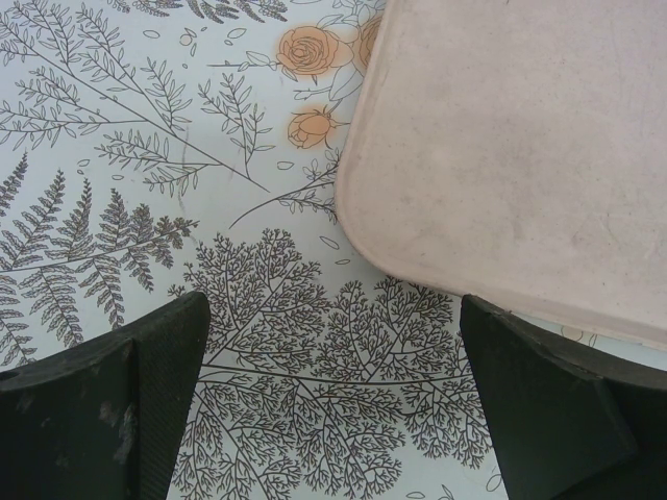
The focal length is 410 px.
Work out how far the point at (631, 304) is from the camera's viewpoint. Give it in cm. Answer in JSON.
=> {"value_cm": 16.0}
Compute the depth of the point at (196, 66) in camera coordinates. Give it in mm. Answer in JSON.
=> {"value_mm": 185}
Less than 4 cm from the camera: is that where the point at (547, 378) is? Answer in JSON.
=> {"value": false}
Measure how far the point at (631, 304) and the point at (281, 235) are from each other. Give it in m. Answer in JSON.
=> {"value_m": 0.142}
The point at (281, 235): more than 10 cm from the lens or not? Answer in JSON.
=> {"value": true}
